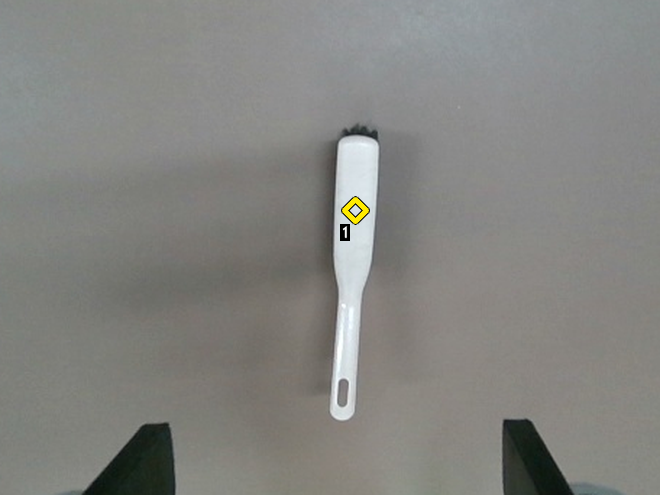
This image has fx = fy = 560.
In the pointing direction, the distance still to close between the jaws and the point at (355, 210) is 37 centimeters.
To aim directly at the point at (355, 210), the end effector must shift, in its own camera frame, up.
